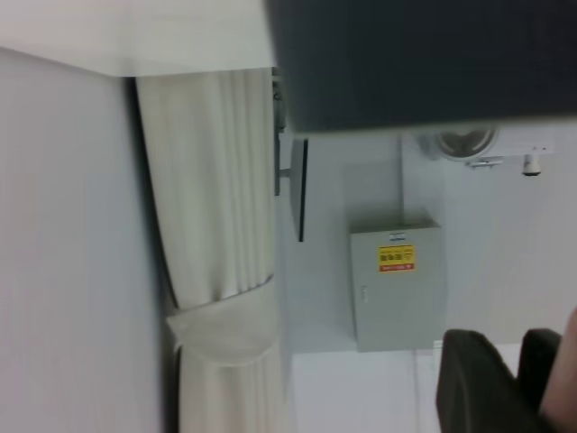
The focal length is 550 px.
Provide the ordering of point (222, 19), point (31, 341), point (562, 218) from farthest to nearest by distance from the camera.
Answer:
point (562, 218) → point (31, 341) → point (222, 19)

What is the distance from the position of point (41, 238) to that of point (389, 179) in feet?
8.730

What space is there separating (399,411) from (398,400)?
0.073m

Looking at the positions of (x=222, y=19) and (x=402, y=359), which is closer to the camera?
(x=222, y=19)

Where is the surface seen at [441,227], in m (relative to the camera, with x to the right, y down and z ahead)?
(0.870, 0.035, 3.043)

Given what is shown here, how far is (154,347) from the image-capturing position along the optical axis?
0.797 metres

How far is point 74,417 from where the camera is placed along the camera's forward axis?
21.49 inches

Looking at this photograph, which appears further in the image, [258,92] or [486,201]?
[486,201]

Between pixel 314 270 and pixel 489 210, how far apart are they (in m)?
1.019

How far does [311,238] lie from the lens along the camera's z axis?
313.8cm

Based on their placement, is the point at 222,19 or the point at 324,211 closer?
the point at 222,19

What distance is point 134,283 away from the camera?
728mm

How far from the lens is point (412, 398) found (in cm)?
330.4

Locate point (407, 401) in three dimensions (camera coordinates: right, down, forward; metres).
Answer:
(0.743, 1.084, 3.313)

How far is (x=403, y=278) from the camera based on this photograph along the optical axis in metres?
3.116

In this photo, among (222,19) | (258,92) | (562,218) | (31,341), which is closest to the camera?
(222,19)

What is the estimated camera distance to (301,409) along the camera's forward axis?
11.074ft

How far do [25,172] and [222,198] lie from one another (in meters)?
0.308

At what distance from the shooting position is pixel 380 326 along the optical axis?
3193 mm

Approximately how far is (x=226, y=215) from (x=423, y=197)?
7.969 ft

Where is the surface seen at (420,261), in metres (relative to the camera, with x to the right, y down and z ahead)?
(0.767, 0.223, 3.087)

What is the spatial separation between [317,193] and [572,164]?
4.435 feet

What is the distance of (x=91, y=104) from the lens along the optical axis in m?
0.619
